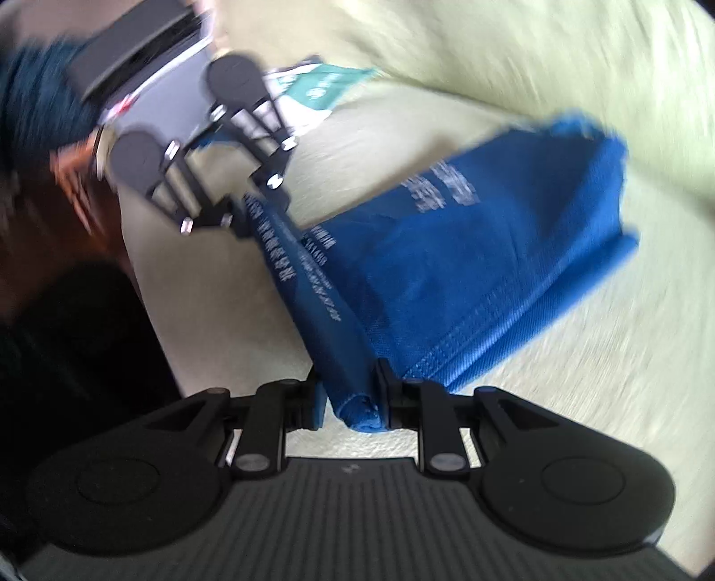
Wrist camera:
Where along the depth axis is pixel 490,285, counting from the camera (centimeters)?
Answer: About 19.7 cm.
please estimate depth for pixel 449,277
(Unit: centimeters)
Answer: The depth is 20.8 cm.
how far between pixel 490,285 and pixel 449,277
(Unit: centimeters)
Answer: Estimated: 2.7 cm.
Which one is closer to the lens, pixel 330,444 or pixel 549,73, in this image?
Answer: Pixel 330,444.
So how far away from us is pixel 460,492 in this picture (centimeters)?
Answer: I'd estimate 4.8 cm.
